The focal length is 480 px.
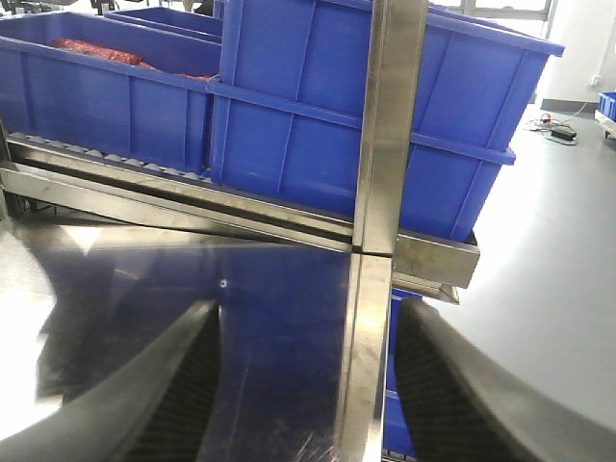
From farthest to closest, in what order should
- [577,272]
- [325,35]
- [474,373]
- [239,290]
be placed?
1. [577,272]
2. [325,35]
3. [239,290]
4. [474,373]

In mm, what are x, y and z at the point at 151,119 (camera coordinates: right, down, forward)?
(-270, -167, 834)

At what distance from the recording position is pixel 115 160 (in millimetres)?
873

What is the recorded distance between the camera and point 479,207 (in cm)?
75.1

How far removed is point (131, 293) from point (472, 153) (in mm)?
513

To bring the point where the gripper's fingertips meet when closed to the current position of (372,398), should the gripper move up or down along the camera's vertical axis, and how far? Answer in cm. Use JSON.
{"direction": "down", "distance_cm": 14.5}

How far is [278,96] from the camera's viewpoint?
0.736 meters

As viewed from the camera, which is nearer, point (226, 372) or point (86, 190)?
point (226, 372)

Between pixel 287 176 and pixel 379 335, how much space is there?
13.46 inches

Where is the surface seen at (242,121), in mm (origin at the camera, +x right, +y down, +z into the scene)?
(-105, -151, 768)

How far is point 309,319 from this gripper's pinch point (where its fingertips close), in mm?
456

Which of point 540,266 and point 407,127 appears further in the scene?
point 540,266

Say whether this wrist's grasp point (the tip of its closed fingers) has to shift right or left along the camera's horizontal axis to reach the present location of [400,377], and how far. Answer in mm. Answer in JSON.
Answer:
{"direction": "right", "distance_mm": 22}

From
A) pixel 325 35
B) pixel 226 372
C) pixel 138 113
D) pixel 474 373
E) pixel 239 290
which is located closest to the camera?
pixel 474 373

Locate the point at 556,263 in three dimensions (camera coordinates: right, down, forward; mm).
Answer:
(1089, 208, 2108)

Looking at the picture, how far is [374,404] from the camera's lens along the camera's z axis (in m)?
0.453

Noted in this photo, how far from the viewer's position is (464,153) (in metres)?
0.715

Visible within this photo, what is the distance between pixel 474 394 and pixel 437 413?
0.018 meters

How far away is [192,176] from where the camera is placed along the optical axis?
865 millimetres

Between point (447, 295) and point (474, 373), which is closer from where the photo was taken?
point (474, 373)

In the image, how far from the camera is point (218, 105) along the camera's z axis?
0.760 metres

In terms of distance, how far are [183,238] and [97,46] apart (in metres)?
0.626

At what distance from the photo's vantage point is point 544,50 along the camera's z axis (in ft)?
2.093

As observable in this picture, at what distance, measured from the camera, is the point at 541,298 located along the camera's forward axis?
6.153 ft

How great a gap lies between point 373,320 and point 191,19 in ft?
3.434

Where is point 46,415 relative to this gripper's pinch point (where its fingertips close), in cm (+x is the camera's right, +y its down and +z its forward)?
(-23.3, 14.8, 31.0)

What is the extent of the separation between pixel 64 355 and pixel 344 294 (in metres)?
0.324
